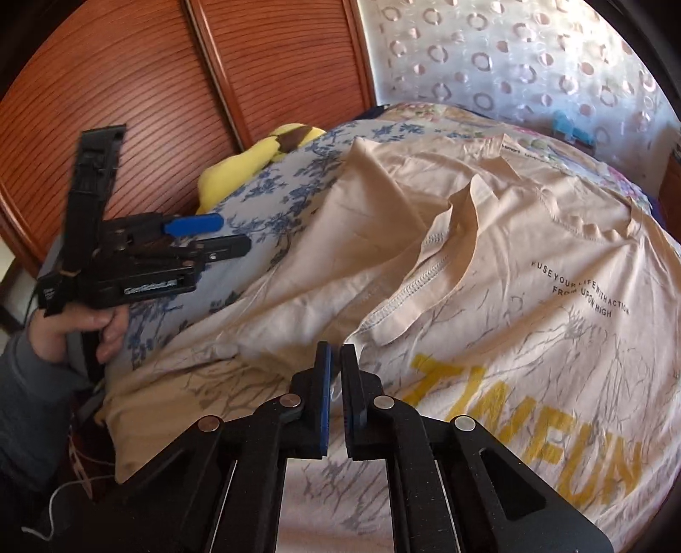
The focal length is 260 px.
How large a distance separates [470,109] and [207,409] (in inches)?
83.60

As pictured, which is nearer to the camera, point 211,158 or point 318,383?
point 318,383

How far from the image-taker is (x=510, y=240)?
0.510 ft

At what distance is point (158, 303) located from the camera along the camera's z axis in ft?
0.638

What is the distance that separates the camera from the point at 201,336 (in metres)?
0.146

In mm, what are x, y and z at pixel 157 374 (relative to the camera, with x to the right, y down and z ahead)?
(-116, 61, 137)

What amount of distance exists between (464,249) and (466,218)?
2.0cm

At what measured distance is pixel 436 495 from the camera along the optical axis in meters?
0.039

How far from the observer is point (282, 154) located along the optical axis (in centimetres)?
47.9

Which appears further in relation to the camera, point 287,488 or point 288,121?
point 288,121

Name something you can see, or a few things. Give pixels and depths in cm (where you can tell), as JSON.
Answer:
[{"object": "yellow lettering", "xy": [532, 430], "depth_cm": 8.4}, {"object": "circle-patterned curtain", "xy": [532, 64]}]

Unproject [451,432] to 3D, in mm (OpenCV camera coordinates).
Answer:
(35, 45, 63)

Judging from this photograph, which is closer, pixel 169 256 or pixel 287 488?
pixel 287 488

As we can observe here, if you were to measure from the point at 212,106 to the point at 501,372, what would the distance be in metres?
0.853

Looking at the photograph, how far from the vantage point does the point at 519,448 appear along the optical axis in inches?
3.17

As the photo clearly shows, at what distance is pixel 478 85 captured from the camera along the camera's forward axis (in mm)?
1216

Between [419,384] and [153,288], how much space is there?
0.510 feet

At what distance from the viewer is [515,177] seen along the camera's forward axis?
0.190 m
